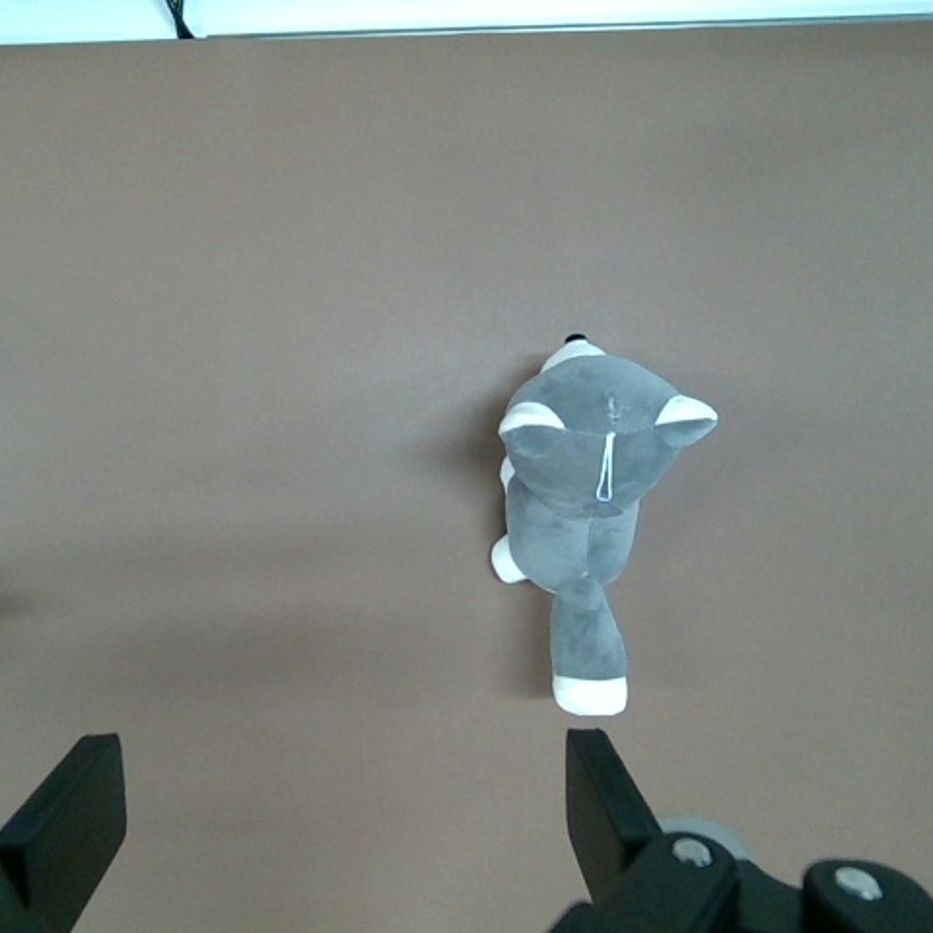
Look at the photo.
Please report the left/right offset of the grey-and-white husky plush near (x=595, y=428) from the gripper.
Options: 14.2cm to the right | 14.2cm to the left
14.2cm to the right
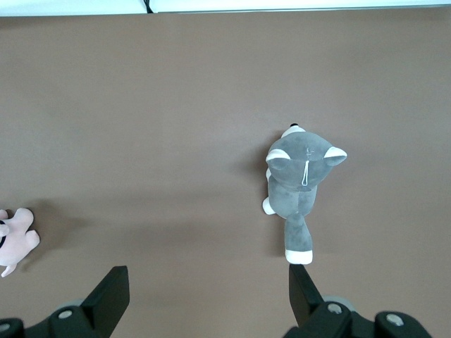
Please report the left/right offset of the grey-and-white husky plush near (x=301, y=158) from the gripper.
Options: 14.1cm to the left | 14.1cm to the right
14.1cm to the right
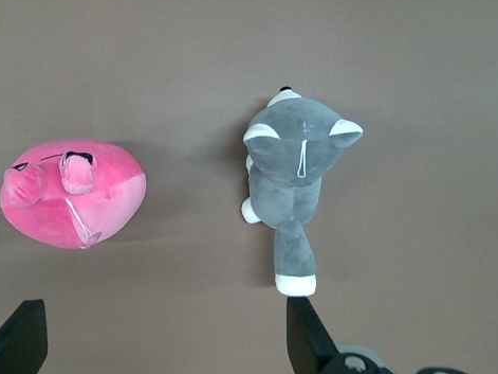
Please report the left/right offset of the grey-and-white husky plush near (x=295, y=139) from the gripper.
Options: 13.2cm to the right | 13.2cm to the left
13.2cm to the right
